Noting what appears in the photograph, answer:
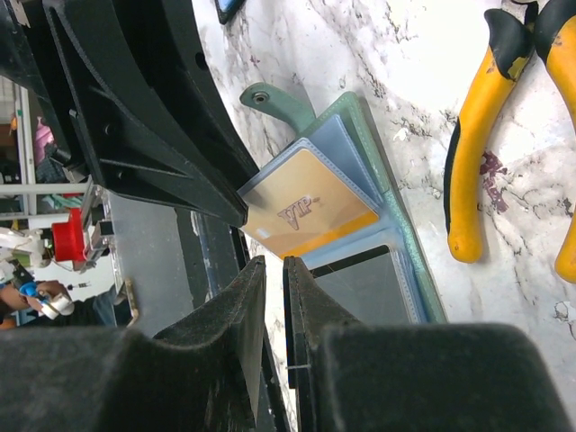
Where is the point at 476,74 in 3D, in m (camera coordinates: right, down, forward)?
(0.071, -0.055, 0.134)

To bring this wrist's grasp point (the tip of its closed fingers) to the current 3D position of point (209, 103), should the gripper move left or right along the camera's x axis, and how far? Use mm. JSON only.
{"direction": "left", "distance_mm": 36}

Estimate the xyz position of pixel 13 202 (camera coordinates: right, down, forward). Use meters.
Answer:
(-1.632, -0.097, 2.046)

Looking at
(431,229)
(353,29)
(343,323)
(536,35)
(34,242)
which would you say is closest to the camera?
(343,323)

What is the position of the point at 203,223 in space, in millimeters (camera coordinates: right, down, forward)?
(-93, 5, 376)

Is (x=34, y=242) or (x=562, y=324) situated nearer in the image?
(x=562, y=324)

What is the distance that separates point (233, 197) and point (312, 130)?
0.210 feet

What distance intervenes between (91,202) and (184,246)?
57.4 centimetres

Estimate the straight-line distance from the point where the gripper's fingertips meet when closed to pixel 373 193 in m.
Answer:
0.065

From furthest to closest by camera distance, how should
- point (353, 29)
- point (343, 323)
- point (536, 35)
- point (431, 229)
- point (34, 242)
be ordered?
point (34, 242)
point (353, 29)
point (431, 229)
point (536, 35)
point (343, 323)

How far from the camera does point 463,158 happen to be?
0.139 metres

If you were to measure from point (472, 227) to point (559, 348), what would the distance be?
0.054 meters

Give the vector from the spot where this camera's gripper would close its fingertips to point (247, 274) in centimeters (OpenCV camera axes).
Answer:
(-0.9, 0.0, -2.6)

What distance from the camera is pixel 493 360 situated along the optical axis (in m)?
0.031

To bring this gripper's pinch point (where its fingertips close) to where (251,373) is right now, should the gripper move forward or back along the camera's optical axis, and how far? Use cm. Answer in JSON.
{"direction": "back", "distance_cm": 5.1}

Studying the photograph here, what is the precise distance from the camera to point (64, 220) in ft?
6.832

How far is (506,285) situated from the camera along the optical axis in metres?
0.143

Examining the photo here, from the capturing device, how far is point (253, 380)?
0.336 feet

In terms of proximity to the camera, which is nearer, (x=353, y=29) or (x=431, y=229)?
(x=431, y=229)

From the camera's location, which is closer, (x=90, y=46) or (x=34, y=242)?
(x=90, y=46)

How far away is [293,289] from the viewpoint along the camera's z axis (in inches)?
4.14

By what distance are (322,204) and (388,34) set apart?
0.303 feet

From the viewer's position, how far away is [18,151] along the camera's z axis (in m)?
1.963

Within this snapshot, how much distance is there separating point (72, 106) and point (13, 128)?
7.702 ft

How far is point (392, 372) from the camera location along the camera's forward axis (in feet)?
0.102

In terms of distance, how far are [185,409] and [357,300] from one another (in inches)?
5.96

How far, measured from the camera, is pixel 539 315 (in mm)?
134
